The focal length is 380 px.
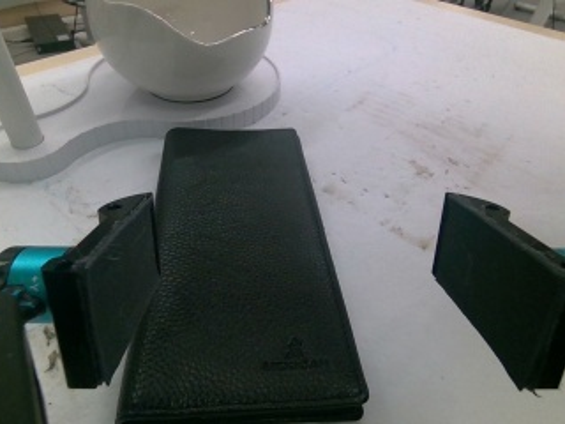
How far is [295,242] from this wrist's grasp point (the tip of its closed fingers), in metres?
0.089

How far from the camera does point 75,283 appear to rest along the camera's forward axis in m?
0.068

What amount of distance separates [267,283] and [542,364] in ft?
0.397

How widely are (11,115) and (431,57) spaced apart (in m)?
0.418

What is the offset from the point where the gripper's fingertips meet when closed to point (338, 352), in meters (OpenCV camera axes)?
(0.019, 0.051, 0.046)

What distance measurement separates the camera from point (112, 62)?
0.901 ft

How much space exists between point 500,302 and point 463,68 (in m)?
0.419

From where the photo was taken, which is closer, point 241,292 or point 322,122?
point 241,292

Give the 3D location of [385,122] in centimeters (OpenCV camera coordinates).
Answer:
(8.7, -7.6, 33.1)

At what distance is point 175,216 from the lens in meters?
0.207

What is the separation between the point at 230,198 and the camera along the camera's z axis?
0.221m

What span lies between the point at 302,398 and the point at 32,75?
1.206ft

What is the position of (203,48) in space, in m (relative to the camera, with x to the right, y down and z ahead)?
(-0.053, -0.109, 0.252)

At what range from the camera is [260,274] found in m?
0.185

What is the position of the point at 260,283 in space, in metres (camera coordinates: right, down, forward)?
(-0.011, 0.034, 0.181)

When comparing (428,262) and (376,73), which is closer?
(428,262)

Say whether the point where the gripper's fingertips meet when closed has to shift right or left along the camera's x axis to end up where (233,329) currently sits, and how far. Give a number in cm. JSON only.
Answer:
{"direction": "left", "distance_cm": 2.5}

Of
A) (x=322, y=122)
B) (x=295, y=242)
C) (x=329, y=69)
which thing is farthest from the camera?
(x=329, y=69)

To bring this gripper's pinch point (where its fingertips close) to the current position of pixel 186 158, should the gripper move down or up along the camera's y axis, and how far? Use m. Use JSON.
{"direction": "up", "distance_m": 0.042}

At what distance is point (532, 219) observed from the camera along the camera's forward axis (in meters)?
0.257

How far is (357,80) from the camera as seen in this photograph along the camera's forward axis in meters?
0.387

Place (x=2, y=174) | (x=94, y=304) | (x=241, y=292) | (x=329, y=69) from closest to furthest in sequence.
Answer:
1. (x=94, y=304)
2. (x=241, y=292)
3. (x=2, y=174)
4. (x=329, y=69)

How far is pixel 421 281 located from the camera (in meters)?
0.212

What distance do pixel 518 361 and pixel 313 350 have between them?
0.091 metres

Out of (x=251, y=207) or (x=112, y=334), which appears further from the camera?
(x=251, y=207)

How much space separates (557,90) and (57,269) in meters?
0.488

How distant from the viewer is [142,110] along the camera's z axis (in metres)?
0.292
